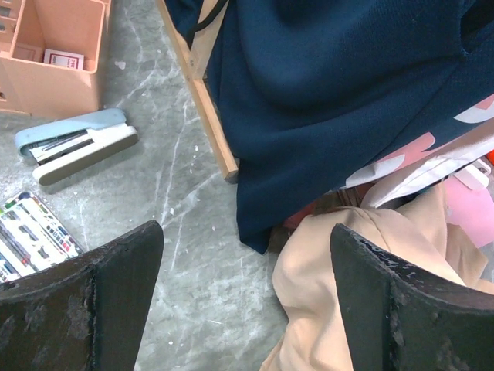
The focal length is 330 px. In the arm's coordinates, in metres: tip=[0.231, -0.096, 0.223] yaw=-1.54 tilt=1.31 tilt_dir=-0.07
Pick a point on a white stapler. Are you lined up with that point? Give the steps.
White stapler: at (70, 143)
Going straight down, the gripper lands at: (171, 282)
Offset right in the image ~ -0.114 m
Offset up in the image ~ 0.121 m
Image right, in the arm's axes = (cos(yaw), sin(yaw)) = (cos(-1.54), sin(-1.54)) = (0.031, -1.000)
Image up, in the arm's axes = (-sin(yaw), cos(yaw)) = (1.000, 0.031)
Move = offset right * image right + offset up * image up = -0.114 * (0.031, -1.000) + 0.121 * (1.000, 0.031) = (0.117, 0.118) m
New position = tip + move = (0.231, -0.096) + (0.117, 0.118) = (0.348, 0.022) m
Distance to move = sqrt(0.117**2 + 0.118**2) = 0.166 m
Lined up (within 0.02 m)? 0.166 >= 0.02, so no
